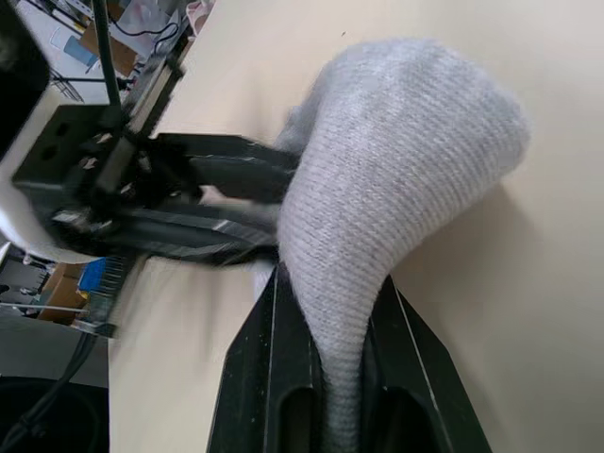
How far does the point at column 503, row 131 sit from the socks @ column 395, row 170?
0.020m
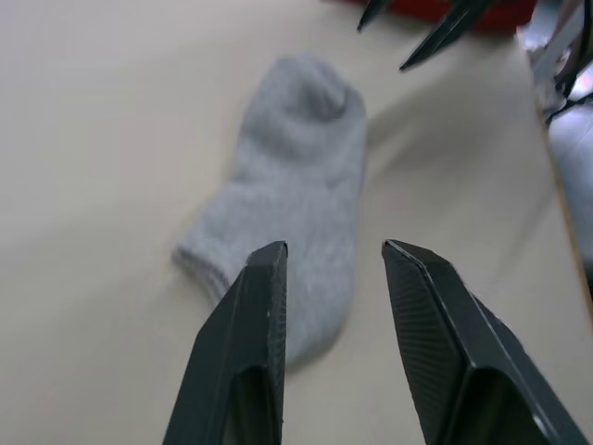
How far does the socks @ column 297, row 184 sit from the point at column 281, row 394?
0.178m
